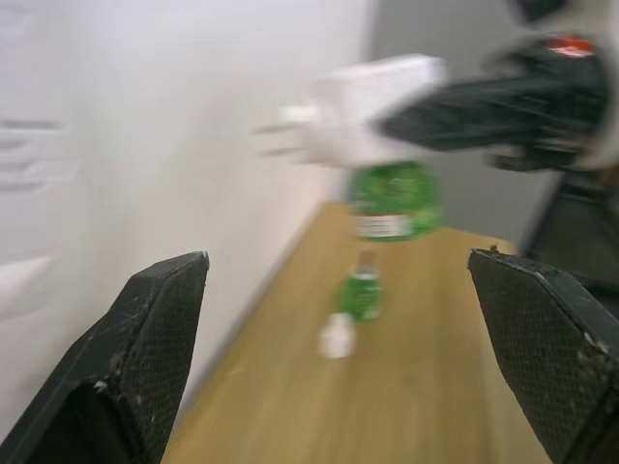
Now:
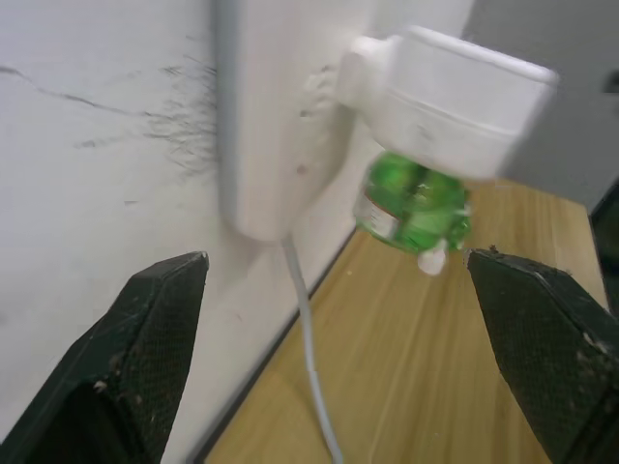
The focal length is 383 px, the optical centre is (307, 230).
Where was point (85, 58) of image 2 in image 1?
out of view
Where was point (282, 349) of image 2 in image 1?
out of view
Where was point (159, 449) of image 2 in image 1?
on the gripper
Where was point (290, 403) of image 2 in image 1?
out of view
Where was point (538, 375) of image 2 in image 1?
on the gripper
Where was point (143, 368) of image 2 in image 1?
on the gripper
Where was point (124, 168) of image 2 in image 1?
out of view
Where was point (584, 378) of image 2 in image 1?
on the gripper
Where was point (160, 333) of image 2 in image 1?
on the gripper
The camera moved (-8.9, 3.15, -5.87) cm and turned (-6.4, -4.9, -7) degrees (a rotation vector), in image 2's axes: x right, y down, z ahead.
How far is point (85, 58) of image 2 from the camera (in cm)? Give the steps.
In image 1: out of view, so can't triangulate
Depth: about 8.8 cm
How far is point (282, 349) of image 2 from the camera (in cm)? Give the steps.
In image 1: out of view, so can't triangulate
Depth: about 32.9 cm
